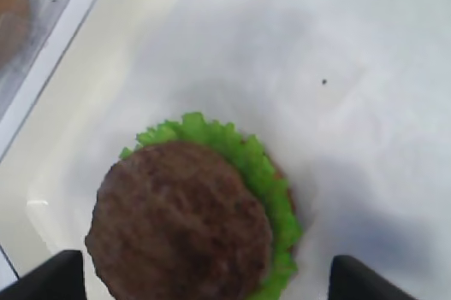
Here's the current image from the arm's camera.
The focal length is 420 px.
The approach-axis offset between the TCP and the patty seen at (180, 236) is 51 mm.
